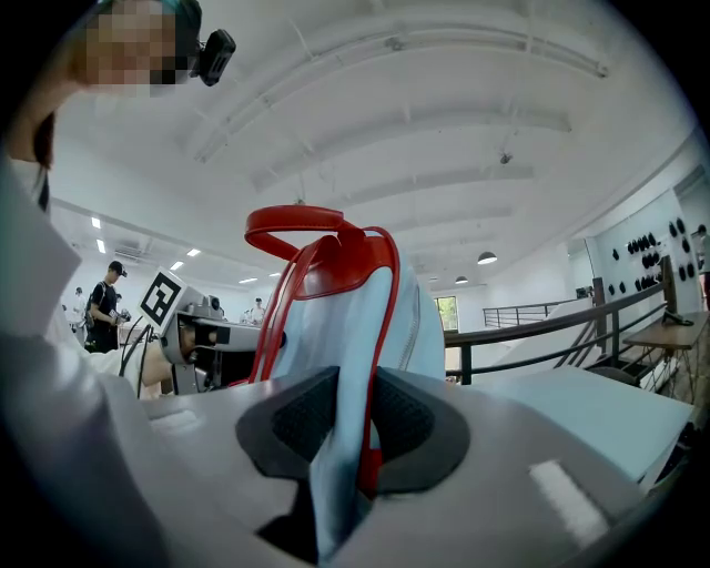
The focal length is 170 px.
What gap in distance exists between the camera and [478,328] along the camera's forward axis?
718.2 centimetres

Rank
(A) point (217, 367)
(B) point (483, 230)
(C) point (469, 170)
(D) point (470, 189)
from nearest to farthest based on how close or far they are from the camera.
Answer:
(A) point (217, 367) → (C) point (469, 170) → (D) point (470, 189) → (B) point (483, 230)

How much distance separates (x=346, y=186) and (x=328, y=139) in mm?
1261

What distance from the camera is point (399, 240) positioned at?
570.3 centimetres

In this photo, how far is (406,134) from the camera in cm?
198.2

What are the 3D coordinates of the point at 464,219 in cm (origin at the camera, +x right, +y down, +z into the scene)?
(336.9, -197.6, 443.3)

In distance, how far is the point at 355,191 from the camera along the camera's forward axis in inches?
139.60

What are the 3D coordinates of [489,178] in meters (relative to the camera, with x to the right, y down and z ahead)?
(3.071, -2.395, 2.819)

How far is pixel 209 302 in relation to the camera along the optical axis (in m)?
0.21

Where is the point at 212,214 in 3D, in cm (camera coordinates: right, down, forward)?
(-338.3, -163.9, 312.3)

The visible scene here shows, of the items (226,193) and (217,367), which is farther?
(226,193)

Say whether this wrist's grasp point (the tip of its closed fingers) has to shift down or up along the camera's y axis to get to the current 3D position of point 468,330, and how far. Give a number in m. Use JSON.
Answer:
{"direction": "down", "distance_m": 2.326}

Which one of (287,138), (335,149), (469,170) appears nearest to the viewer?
(287,138)

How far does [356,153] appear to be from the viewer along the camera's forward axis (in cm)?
253.3

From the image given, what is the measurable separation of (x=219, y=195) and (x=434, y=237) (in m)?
6.29

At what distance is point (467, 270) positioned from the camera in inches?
283.40

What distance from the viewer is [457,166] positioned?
2.76m

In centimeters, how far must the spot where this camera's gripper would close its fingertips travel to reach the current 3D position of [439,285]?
890.4

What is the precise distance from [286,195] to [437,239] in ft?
16.42

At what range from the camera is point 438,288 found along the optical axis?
314.19 inches

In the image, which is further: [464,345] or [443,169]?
[443,169]

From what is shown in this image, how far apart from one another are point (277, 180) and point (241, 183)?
29.01 inches

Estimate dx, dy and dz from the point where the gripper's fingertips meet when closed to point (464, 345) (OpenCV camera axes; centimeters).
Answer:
(67.9, 32.9, 78.0)

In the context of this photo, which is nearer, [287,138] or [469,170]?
[287,138]

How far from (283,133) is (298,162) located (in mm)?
621

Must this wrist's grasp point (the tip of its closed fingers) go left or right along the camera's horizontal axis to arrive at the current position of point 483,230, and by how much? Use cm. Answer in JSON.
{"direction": "right", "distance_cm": 444.9}

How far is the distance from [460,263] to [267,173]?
26.931ft
